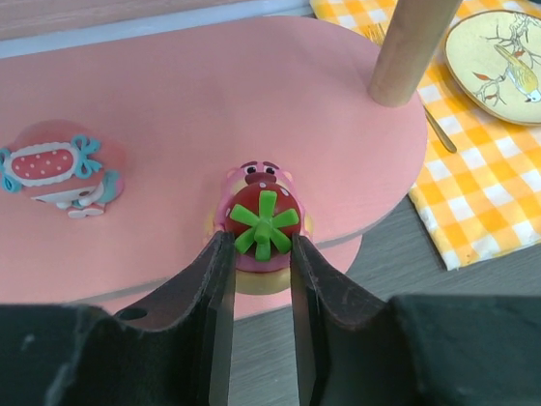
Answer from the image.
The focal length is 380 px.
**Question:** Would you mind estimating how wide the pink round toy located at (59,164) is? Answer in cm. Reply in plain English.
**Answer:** To fit around the pink round toy located at (59,164), the fingers should spread 4.0 cm.

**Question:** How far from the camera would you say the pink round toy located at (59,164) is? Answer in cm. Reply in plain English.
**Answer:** The z-distance from the camera to the pink round toy located at (59,164) is 16.4 cm.

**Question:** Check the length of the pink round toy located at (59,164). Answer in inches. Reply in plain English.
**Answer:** The real-world length of the pink round toy located at (59,164) comes to approximately 2.2 in.

